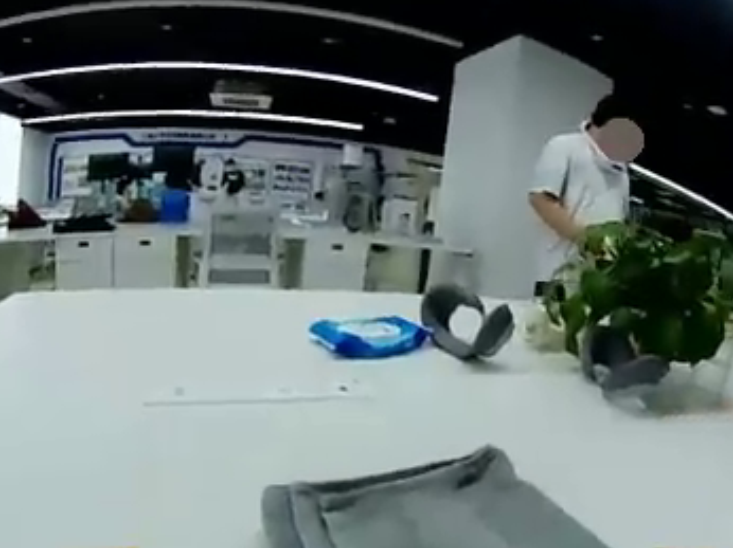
Q1. Depth estimate for pixel x=200, y=276, please. Answer in metres.
A1. I'd estimate 2.71 m.

Q2. Need depth of the table at x=251, y=396 from the camera. Answer in metres.
A2. Maybe 0.50 m.

Q3. Pixel x=448, y=34 closer than pixel x=162, y=515? True or false?
A3. false

Q4. Work out how far pixel x=126, y=354 is from the camera's viewpoint. Answer in metres.
A4. 0.58 m from the camera.

Q5. How long would a straight line from pixel x=714, y=462 to pixel x=367, y=153 be in metres?
A5. It comes to 6.25 m.

Q6. Tell me the distance between the camera and pixel x=304, y=254. Answer in metres.
A6. 2.87 m from the camera.

